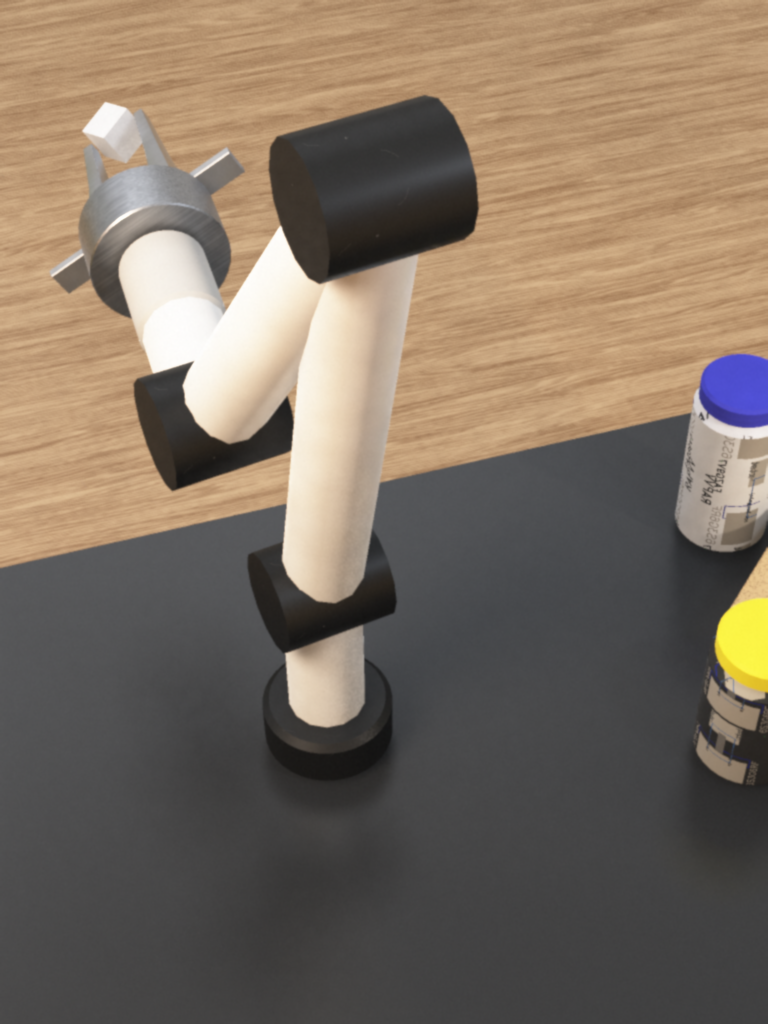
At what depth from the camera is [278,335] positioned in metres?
0.763

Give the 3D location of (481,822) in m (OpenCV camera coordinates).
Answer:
(0.056, 0.180, 1.023)

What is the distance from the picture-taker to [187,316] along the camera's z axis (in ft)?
2.980

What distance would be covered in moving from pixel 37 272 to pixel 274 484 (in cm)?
54.8

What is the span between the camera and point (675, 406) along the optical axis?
2.291 m

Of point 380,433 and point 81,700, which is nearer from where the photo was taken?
point 380,433

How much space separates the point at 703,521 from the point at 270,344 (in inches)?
18.09

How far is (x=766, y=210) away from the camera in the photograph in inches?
101.35

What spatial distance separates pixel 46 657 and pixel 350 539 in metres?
0.304

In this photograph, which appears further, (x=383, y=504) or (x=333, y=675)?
(x=383, y=504)

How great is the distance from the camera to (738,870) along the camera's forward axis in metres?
0.999

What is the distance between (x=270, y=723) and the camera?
1.033m

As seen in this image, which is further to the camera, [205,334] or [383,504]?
[383,504]

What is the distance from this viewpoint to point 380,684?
1048mm

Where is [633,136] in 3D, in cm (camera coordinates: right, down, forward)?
(38.2, -57.4, 270.4)

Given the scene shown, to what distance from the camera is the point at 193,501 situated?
2181 millimetres

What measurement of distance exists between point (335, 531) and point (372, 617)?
100 mm
